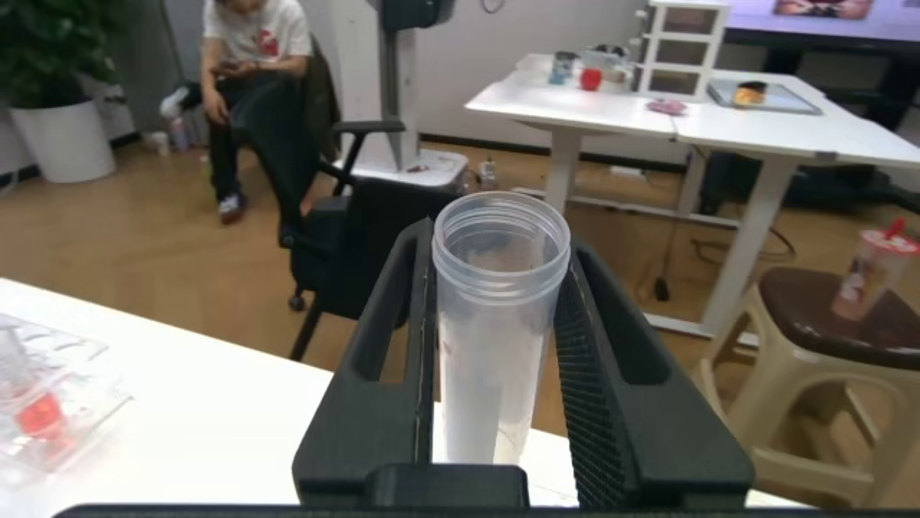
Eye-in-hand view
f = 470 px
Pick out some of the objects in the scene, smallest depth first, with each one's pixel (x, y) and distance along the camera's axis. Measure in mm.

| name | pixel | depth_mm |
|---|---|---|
| clear plastic tray | [74, 371] | 382 |
| white table | [210, 420] | 423 |
| plastic cup | [880, 262] | 881 |
| black office chair | [338, 252] | 931 |
| brown plastic stool | [787, 321] | 968 |
| white table | [785, 143] | 1174 |
| red apple | [591, 79] | 1602 |
| white table | [443, 169] | 2088 |
| green potted plant | [46, 46] | 2174 |
| white plant pot | [69, 144] | 2456 |

